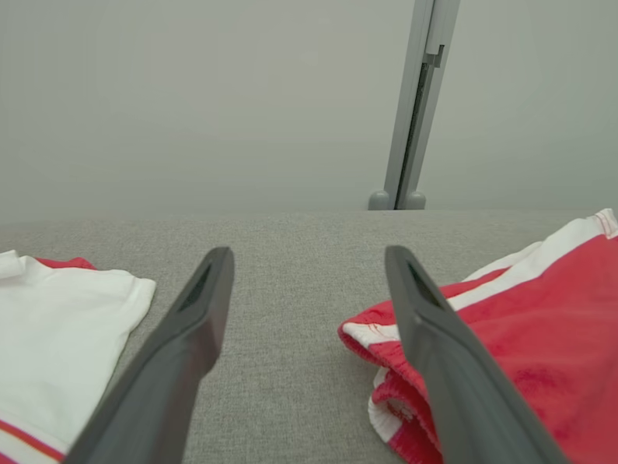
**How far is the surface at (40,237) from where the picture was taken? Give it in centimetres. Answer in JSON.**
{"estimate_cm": 35.1}

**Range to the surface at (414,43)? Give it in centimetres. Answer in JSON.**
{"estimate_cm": 61.3}

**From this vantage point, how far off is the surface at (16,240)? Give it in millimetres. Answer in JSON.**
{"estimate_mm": 347}

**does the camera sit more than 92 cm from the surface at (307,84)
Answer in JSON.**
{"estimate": false}

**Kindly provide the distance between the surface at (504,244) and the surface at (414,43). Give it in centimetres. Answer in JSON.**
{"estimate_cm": 41.5}

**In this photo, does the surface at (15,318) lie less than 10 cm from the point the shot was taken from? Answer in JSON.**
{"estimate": false}

